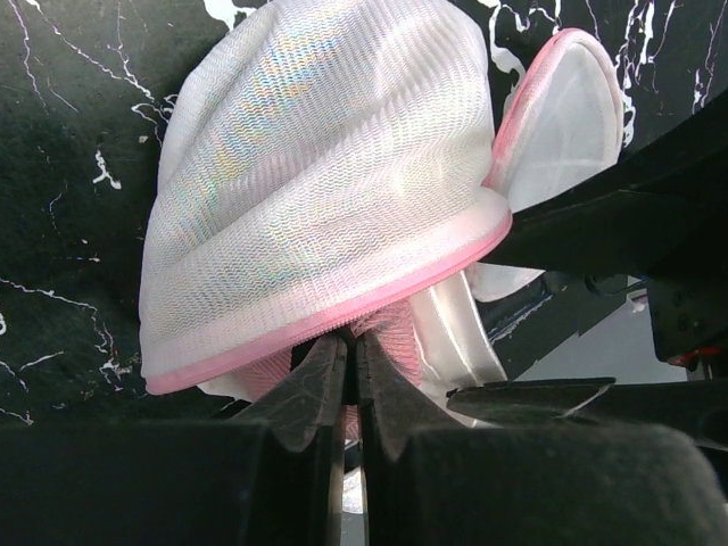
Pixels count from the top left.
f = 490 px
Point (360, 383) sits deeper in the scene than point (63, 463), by 6.8 centimeters.
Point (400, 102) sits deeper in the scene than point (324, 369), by 3.0 centimeters.
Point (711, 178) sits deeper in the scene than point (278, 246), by 2.1 centimeters.
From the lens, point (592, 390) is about 14.0 centimeters away.
